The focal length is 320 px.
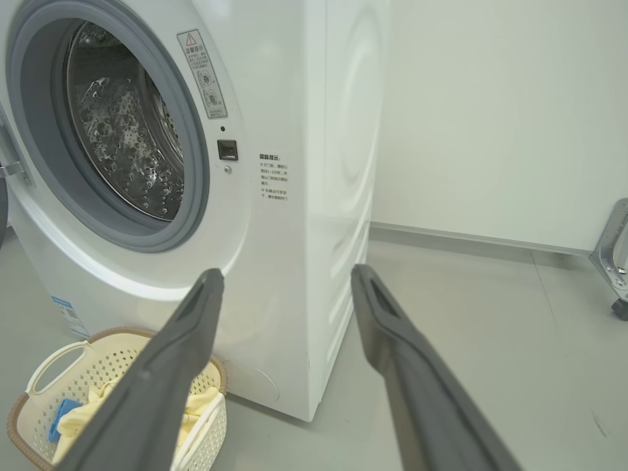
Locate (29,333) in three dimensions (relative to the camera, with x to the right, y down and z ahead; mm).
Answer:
(-697, 241, 724)

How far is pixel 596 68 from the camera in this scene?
71.4 cm

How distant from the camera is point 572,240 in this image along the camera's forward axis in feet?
2.97

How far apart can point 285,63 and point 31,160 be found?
0.47 m

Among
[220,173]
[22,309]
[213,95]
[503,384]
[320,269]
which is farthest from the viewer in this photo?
[22,309]

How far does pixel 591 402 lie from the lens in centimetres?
60.0

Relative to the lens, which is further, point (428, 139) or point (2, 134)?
point (428, 139)

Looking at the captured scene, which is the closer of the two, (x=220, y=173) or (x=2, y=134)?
(x=220, y=173)

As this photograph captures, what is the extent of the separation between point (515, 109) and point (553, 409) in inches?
25.23

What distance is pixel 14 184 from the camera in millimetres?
490

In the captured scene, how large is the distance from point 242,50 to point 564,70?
79.2 cm

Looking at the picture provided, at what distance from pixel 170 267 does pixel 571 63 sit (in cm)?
91.9

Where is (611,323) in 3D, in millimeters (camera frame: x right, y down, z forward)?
(685, 203, 770)

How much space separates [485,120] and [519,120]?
0.07 m

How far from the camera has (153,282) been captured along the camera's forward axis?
20.13 inches

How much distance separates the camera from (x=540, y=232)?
91.6 centimetres

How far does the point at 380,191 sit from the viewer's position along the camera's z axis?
964 mm

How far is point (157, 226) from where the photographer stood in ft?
1.69

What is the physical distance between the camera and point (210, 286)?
94mm

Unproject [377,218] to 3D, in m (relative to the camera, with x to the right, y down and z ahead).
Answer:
(0.194, -0.049, 1.006)

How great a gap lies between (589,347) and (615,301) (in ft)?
0.73

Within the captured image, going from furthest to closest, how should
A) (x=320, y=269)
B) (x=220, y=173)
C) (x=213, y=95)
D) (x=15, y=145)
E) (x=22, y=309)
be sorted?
(x=22, y=309), (x=15, y=145), (x=320, y=269), (x=220, y=173), (x=213, y=95)

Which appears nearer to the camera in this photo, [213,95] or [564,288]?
[213,95]
